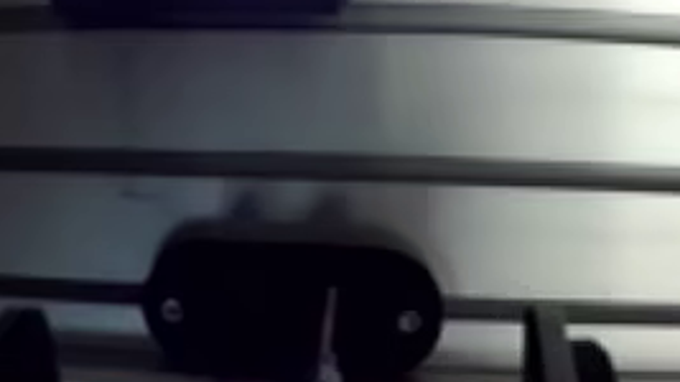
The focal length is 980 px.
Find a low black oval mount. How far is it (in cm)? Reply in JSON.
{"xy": [276, 299], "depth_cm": 32.4}
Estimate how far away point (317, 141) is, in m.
0.31
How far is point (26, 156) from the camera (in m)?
0.32
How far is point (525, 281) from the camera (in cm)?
33.2
